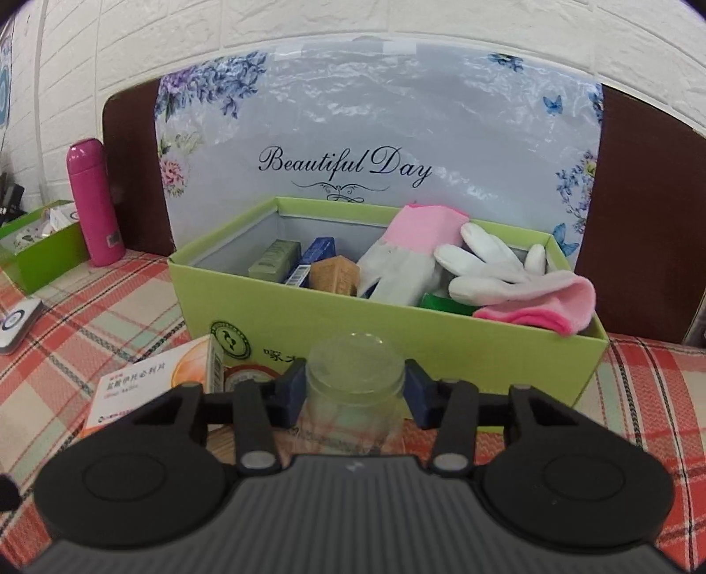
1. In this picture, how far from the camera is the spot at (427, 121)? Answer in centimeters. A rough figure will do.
25 cm
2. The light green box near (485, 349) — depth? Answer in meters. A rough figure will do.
0.15 m
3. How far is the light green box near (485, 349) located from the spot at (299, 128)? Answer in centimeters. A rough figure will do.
25 cm
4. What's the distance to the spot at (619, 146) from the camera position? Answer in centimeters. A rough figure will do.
20 cm
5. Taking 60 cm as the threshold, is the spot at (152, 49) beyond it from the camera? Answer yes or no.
No
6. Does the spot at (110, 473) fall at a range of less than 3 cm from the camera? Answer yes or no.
No
